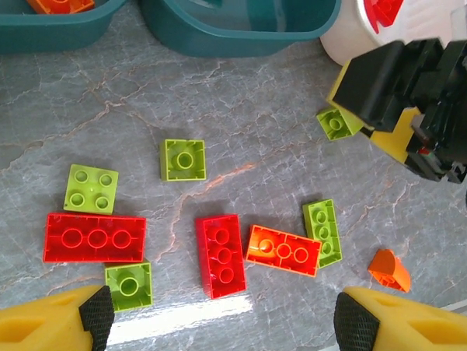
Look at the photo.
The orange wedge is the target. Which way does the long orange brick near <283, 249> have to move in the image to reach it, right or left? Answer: right
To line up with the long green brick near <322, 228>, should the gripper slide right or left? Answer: right
